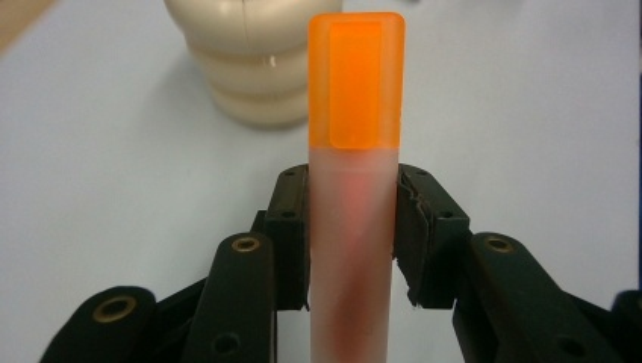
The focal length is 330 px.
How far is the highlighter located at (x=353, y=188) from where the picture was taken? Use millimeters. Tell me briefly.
Relative to the camera, the highlighter located at (x=353, y=188) sits at a depth of 80 millimeters.
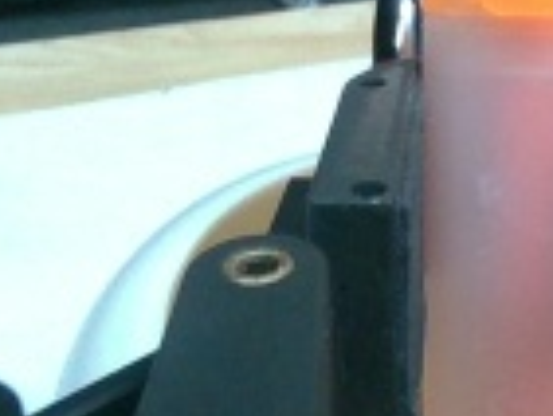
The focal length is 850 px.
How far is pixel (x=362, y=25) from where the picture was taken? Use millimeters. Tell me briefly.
Relative to the camera, pixel (x=362, y=25) sits at a depth of 462 millimeters.
